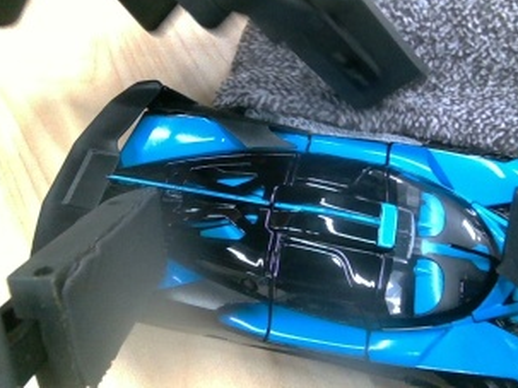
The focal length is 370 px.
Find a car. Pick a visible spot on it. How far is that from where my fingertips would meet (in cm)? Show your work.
Where the fingertips would meet: pixel (329, 204), depth ≈ 11.2 cm
Car: pixel (334, 231), depth ≈ 9.1 cm
Ahead = object depth − fingertip depth = 9.1 − 11.2 = -2.1 cm
Right of the fingertips ≈ -0.1 cm
Down from the fingertips ≈ 0.5 cm
Distance = √(ahead² + right² + down²) = √((-2.1)² + (-0.1)² + 0.5²) = 2.2 cm
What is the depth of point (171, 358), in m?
0.110
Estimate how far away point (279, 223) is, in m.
0.093
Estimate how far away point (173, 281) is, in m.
0.095
